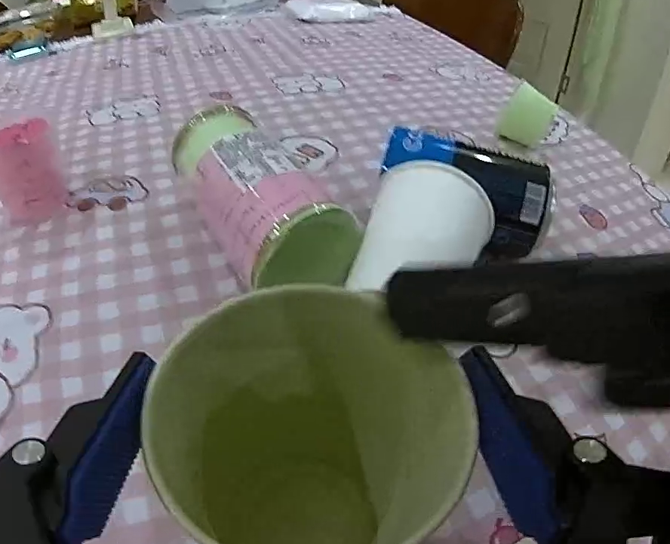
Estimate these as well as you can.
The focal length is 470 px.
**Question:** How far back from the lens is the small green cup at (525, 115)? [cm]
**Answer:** 39.6 centimetres

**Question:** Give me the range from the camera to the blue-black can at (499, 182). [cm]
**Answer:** 26.6 centimetres

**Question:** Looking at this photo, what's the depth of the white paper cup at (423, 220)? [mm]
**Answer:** 232 millimetres

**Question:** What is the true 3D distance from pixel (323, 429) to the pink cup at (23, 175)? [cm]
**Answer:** 25.9 centimetres

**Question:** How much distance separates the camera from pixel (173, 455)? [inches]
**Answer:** 4.2 inches

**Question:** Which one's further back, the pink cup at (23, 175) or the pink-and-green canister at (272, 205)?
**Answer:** the pink cup

